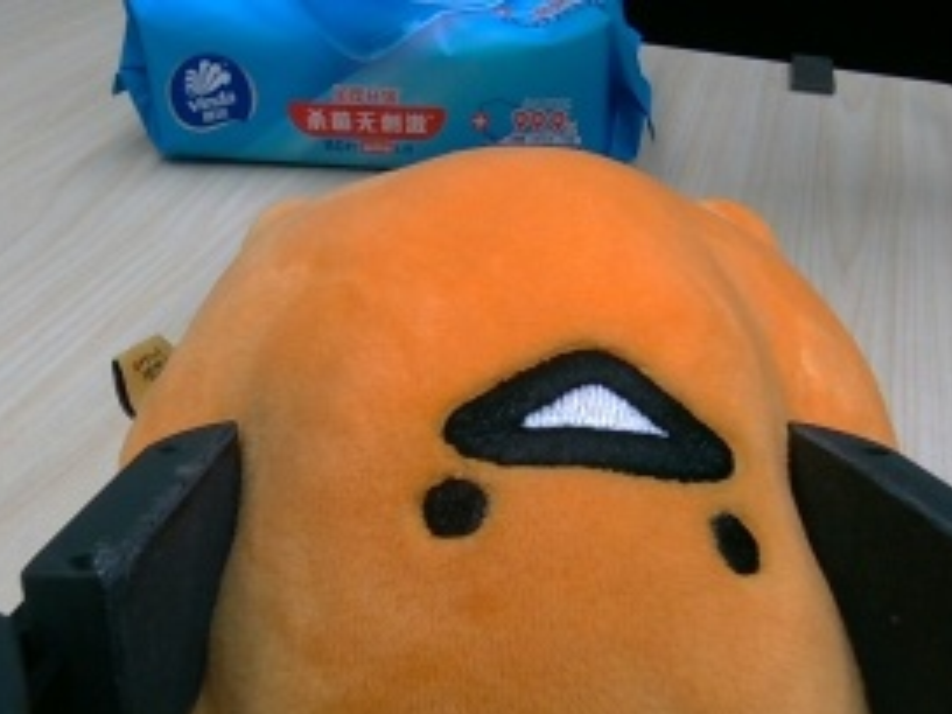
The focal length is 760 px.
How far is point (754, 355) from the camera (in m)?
0.087
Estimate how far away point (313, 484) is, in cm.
7.9
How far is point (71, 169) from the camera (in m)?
0.316
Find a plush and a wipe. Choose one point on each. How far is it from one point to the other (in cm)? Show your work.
Plush: pixel (509, 344), depth ≈ 8.1 cm
Wipe: pixel (341, 82), depth ≈ 28.5 cm
Difference in the image plane ≈ 12.8 cm
Depth difference = 28.5 − 8.1 = 20.4 cm
Total distance = √(difference in the image plane² + depth difference²) = √(12.8² + 20.4²) = 24.1 cm
